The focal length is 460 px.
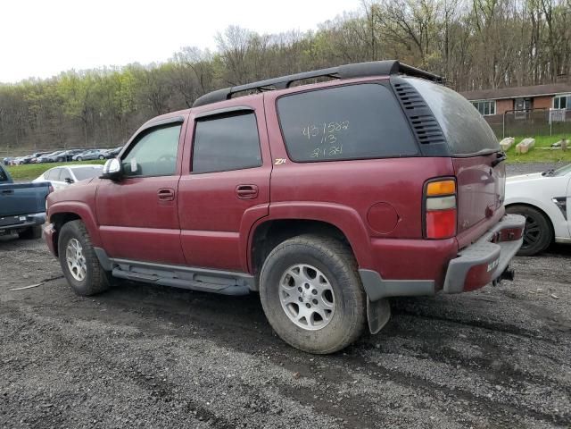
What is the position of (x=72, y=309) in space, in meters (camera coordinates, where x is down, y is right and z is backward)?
(1.00, -2.24, -4.82)

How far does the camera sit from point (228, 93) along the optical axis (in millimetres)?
4094

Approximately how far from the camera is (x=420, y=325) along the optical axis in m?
3.83

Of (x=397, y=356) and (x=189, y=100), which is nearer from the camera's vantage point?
(x=397, y=356)

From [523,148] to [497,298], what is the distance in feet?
68.9

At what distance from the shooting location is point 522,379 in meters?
2.92

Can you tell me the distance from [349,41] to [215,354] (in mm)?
60057

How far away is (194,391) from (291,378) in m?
0.65

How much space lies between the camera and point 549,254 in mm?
6148

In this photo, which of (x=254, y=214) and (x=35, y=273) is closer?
(x=254, y=214)

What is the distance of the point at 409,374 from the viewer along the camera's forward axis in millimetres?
3062

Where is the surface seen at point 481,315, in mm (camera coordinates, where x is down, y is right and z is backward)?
(875, 1707, -4000)

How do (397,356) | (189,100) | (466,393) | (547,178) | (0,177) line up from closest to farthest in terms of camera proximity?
(466,393)
(397,356)
(547,178)
(0,177)
(189,100)

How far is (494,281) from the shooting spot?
342 centimetres

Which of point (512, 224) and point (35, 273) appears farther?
point (35, 273)

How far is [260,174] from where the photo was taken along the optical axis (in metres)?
3.51

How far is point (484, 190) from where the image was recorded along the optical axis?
339cm

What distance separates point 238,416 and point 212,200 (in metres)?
1.71

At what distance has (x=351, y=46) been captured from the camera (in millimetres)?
57750

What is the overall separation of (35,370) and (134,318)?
1.10 m

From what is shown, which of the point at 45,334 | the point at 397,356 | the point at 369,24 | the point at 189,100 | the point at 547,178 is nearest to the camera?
the point at 397,356

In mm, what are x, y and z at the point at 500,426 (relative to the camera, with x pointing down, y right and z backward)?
(1136, 1151, -2461)

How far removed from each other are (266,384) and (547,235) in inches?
182
